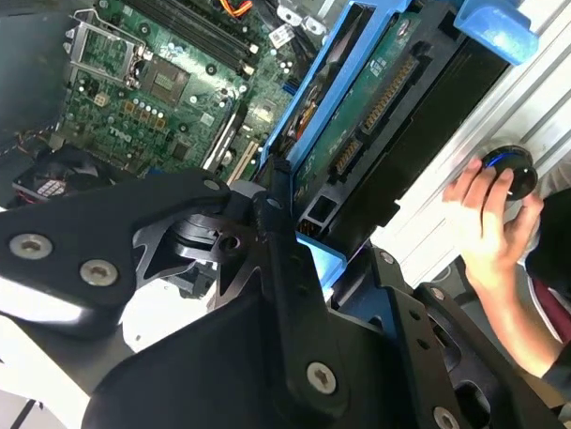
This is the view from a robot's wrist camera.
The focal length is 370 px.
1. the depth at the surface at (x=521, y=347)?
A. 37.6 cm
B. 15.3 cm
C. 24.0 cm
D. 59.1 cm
D. 59.1 cm
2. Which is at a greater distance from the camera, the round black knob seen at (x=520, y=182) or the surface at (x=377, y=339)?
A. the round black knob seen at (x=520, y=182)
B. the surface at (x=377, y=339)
A. the round black knob seen at (x=520, y=182)
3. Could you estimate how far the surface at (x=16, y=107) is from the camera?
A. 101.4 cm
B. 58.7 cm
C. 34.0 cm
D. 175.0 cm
C. 34.0 cm
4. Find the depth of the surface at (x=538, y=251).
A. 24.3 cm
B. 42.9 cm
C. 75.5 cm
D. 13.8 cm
C. 75.5 cm
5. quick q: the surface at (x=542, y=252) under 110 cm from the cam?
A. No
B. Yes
B. Yes
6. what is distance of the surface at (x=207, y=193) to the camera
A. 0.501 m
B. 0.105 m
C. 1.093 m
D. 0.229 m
B. 0.105 m
